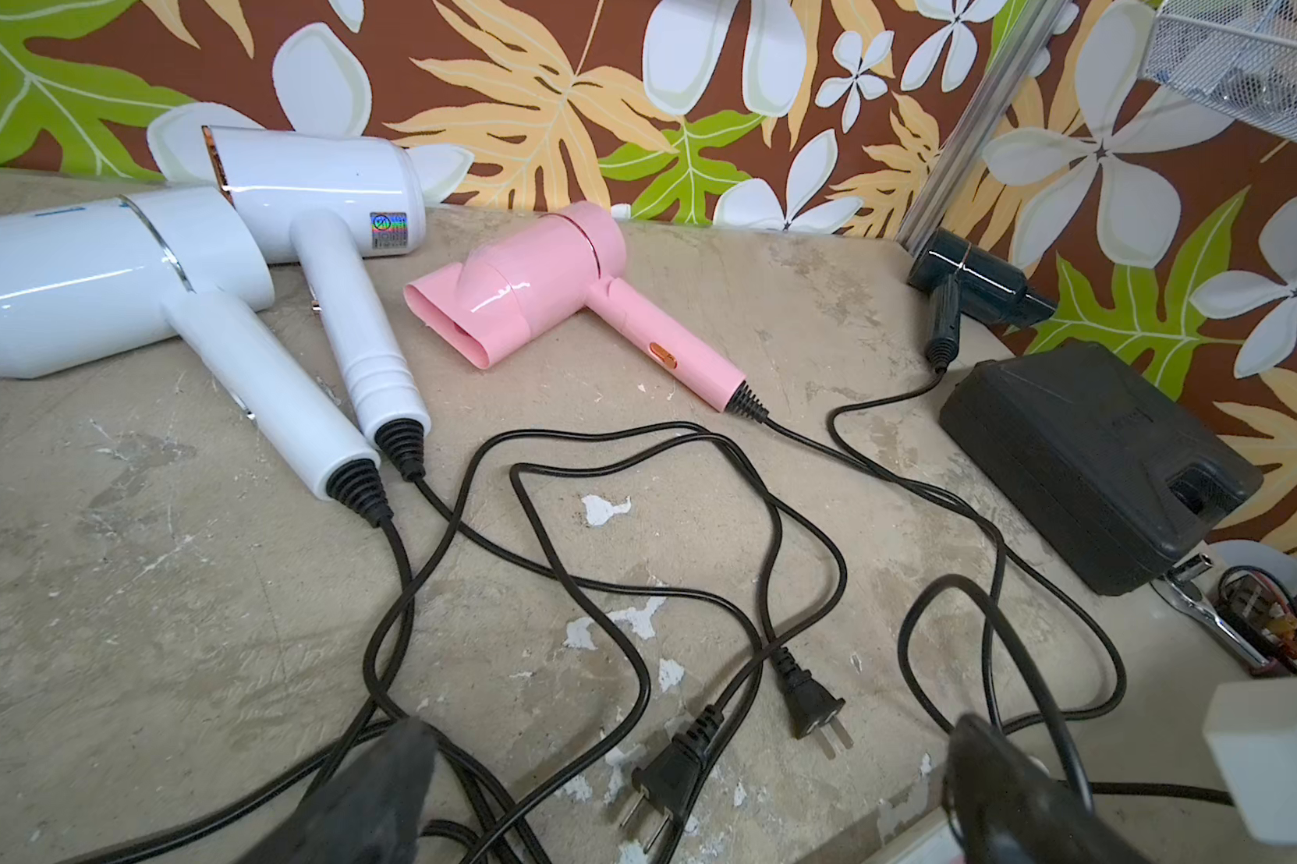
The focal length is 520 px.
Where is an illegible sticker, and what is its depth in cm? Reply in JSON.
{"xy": [390, 222], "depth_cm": 36.6}
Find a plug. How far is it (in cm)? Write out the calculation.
Pixel: (665, 784)
Edges: (646, 766), (698, 786)
Size in the image = √((698 − 646)² + (786 − 766)²) = 56 px
Actual size ≈ 2.3 cm
Distance = focal length × actual size / size in the image = 520 × 2.3 / 56 = 21.4 cm
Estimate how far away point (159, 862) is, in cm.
17.6
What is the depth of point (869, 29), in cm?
56.1
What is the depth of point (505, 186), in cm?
52.6
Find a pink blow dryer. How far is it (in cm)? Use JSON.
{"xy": [525, 281], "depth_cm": 34.5}
